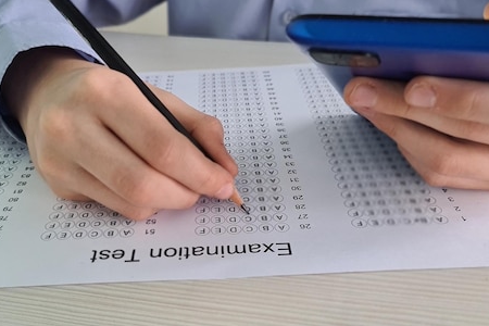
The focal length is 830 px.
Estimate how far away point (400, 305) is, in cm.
29.6
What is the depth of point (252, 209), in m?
0.343
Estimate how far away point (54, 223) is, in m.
0.341
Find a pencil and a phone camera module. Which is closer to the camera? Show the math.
Pencil: pixel (93, 35), depth: about 35.6 cm
Phone camera module: pixel (346, 58), depth: about 30.5 cm
Comparison: 30.5 < 35.6
Answer: phone camera module
